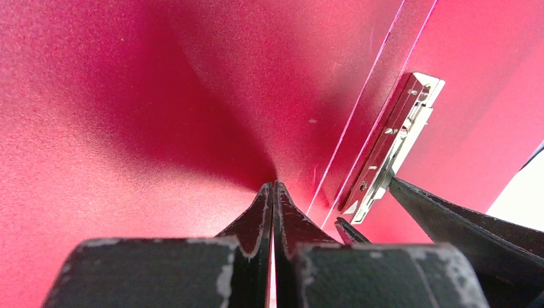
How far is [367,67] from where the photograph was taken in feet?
0.439

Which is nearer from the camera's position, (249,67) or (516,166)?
(249,67)

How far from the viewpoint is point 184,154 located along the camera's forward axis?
0.120 metres

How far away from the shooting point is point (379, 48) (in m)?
0.131

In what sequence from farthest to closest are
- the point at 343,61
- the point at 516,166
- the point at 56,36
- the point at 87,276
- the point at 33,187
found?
the point at 516,166 → the point at 343,61 → the point at 33,187 → the point at 56,36 → the point at 87,276

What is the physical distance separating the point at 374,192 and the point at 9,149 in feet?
0.607

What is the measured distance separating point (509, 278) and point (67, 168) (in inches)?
8.56

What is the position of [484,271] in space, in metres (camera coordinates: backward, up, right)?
(-0.160, -0.068, 0.121)

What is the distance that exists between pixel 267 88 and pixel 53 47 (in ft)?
0.240

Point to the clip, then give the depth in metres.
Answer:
(392, 142), 0.165 metres

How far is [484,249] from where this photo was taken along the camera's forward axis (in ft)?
0.488

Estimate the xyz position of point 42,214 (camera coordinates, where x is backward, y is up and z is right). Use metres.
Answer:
(-0.109, -0.023, -0.093)

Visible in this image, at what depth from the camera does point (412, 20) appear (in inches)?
5.15

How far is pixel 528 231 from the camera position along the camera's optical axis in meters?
0.137

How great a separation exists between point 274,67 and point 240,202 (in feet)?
0.238

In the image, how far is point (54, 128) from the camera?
0.309 ft

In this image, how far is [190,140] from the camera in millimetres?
117

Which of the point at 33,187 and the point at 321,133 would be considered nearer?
the point at 33,187
